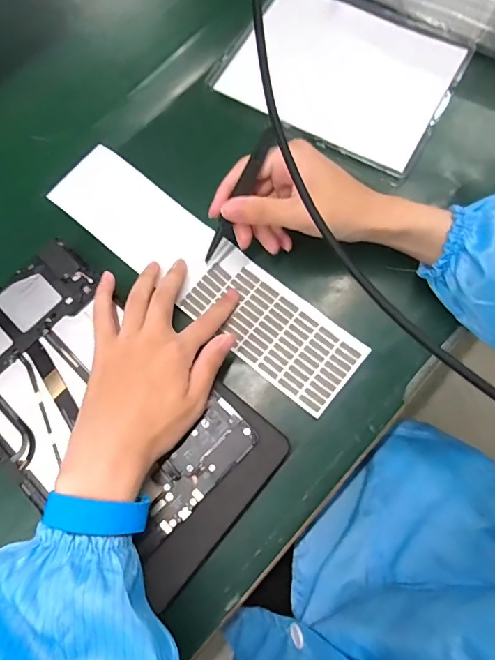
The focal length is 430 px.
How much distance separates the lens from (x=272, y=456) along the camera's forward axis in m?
0.32

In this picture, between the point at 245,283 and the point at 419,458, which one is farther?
the point at 419,458

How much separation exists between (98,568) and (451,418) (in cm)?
107.0

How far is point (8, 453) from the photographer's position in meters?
0.32

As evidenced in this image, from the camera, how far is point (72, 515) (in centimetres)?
25.5

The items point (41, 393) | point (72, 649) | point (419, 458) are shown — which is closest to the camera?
point (72, 649)

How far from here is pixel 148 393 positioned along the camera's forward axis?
0.29m

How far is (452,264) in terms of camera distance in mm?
322

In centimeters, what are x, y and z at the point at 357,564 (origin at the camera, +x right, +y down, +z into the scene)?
(11.1, 23.7, 43.1)

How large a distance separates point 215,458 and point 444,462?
324 mm

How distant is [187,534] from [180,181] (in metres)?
0.30

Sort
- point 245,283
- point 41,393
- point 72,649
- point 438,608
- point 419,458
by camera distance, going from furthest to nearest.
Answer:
1. point 419,458
2. point 245,283
3. point 41,393
4. point 438,608
5. point 72,649

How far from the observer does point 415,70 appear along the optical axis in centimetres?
43.1

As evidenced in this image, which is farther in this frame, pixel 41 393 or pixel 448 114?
pixel 448 114

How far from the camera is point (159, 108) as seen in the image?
1.371ft

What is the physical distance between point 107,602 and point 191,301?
22.0 cm

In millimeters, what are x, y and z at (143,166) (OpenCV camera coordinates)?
(-97, -153, 399)

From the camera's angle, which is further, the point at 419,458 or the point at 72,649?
the point at 419,458

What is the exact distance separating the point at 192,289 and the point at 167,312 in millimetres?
44

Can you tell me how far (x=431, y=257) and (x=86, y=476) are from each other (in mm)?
296

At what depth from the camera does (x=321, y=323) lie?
35.9 centimetres

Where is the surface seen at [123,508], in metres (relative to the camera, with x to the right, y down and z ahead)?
(-0.077, 0.111, 0.266)

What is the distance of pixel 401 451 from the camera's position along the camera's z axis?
0.50 m
